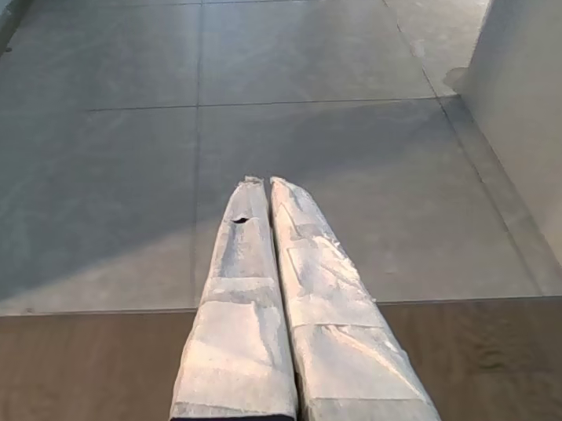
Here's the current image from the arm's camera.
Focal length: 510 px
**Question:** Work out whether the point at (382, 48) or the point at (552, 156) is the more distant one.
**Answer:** Measured from the camera, the farther of the point at (382, 48) and the point at (552, 156) is the point at (382, 48).

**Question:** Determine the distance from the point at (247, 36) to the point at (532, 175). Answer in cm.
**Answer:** From the point at (247, 36) to the point at (532, 175) it is 91 centimeters.

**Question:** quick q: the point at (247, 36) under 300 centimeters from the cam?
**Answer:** Yes

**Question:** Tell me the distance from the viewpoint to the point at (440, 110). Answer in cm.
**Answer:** From where the picture was taken, the point at (440, 110) is about 133 centimeters away.

